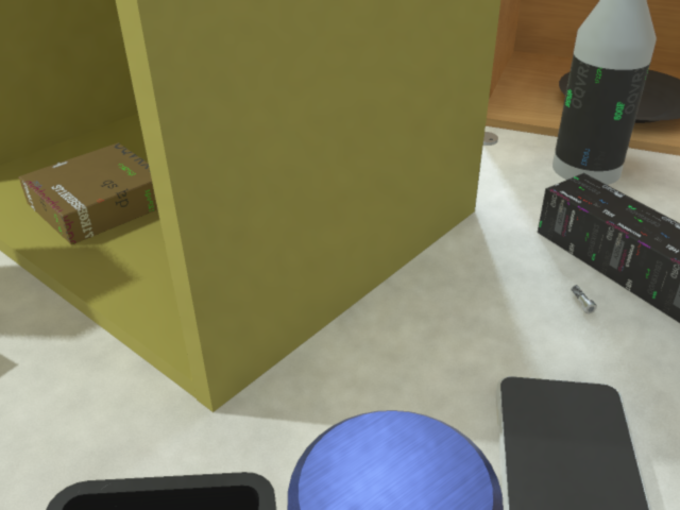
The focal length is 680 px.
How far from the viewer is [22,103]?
0.611 meters

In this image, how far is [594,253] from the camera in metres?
0.501

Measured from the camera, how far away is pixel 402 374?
424 millimetres

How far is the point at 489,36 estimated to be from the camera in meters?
0.479

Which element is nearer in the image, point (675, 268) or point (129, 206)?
point (675, 268)

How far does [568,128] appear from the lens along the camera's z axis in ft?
1.945

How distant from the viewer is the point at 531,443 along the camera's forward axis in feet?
1.211

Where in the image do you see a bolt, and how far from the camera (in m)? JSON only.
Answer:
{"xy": [583, 300], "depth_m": 0.468}

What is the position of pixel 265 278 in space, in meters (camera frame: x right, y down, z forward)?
(-0.043, 0.014, 0.391)

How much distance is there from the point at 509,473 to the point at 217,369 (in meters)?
0.169

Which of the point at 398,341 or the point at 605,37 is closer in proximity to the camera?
the point at 398,341

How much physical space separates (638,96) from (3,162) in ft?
1.815

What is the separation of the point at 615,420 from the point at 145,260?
33.2 cm

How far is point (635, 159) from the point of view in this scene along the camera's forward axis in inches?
25.37

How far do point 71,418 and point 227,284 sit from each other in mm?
128

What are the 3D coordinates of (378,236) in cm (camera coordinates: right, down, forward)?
(2.7, -1.3, 46.9)

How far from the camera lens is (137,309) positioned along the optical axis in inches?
17.92

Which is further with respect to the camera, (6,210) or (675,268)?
(6,210)
